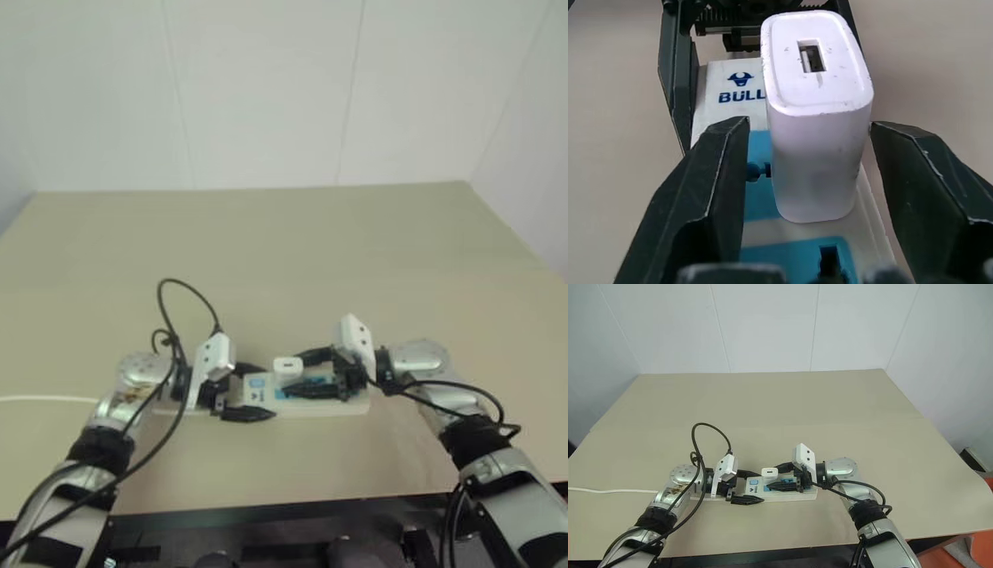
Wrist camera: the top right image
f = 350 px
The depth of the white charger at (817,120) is 0.08 m.
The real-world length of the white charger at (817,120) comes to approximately 0.06 m.
